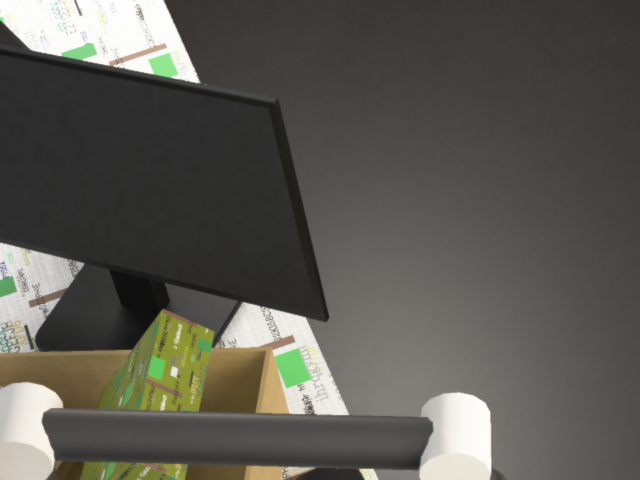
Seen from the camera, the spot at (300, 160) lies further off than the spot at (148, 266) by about 4.0 feet.
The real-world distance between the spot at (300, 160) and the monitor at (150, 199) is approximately 4.4 feet.
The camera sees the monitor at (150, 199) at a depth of 7.2 feet.
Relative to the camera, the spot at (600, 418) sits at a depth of 9.9 feet.
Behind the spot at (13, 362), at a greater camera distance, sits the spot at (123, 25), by 1.9 feet.
